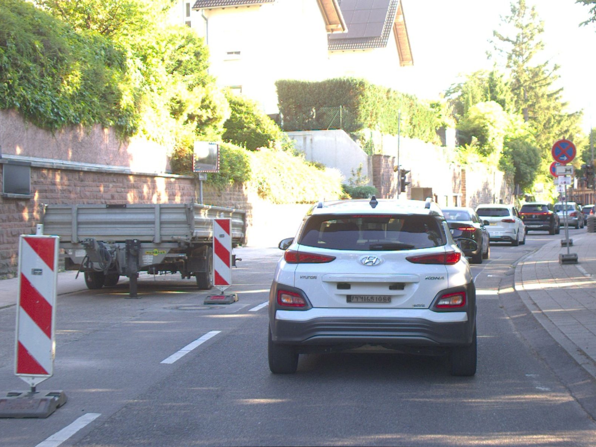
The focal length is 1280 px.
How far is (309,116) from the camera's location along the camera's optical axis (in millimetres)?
63556

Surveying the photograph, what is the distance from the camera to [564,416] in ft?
30.3

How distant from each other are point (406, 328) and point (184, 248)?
10680 millimetres

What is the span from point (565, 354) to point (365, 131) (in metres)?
49.8

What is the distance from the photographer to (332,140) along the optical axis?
61781 mm

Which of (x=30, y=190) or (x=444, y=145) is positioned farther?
(x=444, y=145)

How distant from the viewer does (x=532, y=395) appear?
33.5 feet

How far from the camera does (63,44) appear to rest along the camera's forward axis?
29.7 metres

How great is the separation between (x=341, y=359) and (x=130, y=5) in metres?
26.2

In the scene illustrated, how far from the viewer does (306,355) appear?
10.8 m

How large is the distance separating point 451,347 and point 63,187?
19271 millimetres

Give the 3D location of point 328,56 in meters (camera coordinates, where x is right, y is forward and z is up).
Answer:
(1.71, 71.46, 9.32)

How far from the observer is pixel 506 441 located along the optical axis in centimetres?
823

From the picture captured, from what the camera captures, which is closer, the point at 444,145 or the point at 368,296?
the point at 368,296

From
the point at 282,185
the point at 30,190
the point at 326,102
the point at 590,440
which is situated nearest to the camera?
the point at 590,440

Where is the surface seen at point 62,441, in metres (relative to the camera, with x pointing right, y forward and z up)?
(-1.51, 8.20, -1.39)

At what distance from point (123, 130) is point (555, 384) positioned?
81.2 feet

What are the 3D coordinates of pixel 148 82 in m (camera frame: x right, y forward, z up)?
(-4.28, 36.48, 4.01)

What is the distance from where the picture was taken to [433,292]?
1027 centimetres

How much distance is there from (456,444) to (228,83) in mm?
57145

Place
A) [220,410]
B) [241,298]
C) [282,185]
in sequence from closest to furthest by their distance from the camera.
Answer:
[220,410]
[241,298]
[282,185]

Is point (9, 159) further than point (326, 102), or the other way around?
point (326, 102)

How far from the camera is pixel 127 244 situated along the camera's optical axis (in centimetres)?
2054
